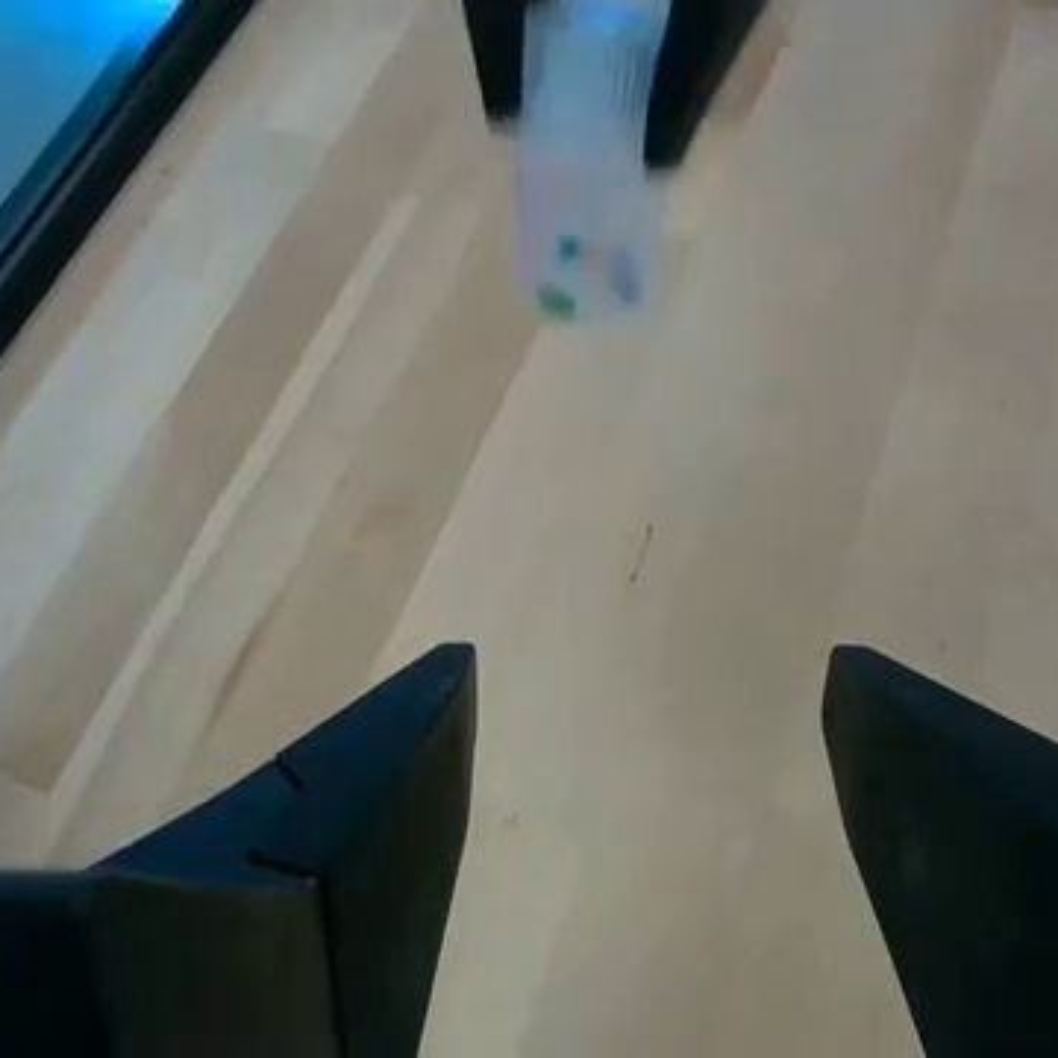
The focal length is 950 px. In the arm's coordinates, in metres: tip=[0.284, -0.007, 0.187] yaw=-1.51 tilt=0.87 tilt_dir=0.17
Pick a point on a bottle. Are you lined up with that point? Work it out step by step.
Bottle: at (592, 207)
Going straight down, the gripper lands at: (692, 928)
Error right in the picture ~ -0.009 m
Error up in the picture ~ 0.123 m
Picture right, in the arm's axes = (cos(yaw), sin(yaw)) = (cos(-1.51), sin(-1.51)) = (0.061, -0.998)
Picture up, in the arm's axes = (-sin(yaw), cos(yaw)) = (0.998, 0.061)
Move = error right * picture right + error up * picture up = -0.009 * (0.061, -0.998) + 0.123 * (0.998, 0.061) = (0.122, 0.016) m
New position = tip + move = (0.284, -0.007) + (0.122, 0.016) = (0.406, 0.009) m
Distance to move = sqrt(0.122**2 + 0.016**2) = 0.123 m
Lined up (within 0.02 m)? 0.123 >= 0.02, so no
